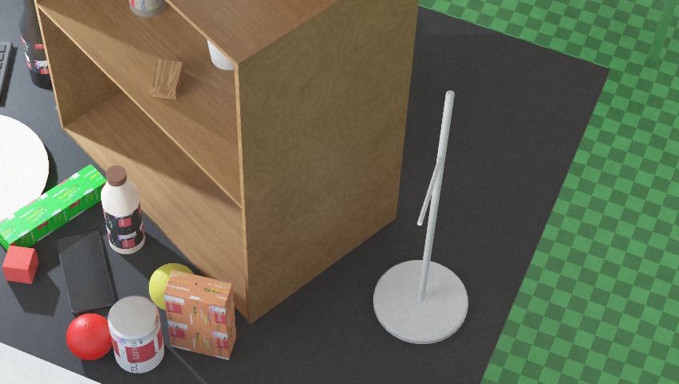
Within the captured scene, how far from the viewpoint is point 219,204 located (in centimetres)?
230.3

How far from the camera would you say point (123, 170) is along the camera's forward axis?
2128 mm

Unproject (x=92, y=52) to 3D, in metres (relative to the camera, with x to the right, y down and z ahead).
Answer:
(-0.361, -0.204, 2.086)

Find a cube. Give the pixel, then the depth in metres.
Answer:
(20, 264), 2.188 metres

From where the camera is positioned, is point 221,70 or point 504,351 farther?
point 504,351

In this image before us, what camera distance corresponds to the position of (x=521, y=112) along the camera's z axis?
96.03 inches

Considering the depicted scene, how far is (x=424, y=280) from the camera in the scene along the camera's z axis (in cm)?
214.8

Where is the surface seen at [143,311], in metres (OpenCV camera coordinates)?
(-0.283, 0.173, 2.066)

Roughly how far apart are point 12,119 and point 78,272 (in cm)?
32.5

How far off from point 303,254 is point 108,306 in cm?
31.3

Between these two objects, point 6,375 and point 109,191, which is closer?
point 6,375

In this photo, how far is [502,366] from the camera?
310.9 cm

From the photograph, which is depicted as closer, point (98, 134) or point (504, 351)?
point (98, 134)

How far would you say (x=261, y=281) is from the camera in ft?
6.932

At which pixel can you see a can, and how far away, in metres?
[136,334], 2.044 metres

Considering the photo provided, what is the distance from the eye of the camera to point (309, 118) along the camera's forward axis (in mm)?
1890

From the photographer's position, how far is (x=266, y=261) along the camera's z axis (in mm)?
2080

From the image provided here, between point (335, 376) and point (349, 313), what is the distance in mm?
112

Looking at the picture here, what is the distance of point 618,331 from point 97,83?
54.51 inches
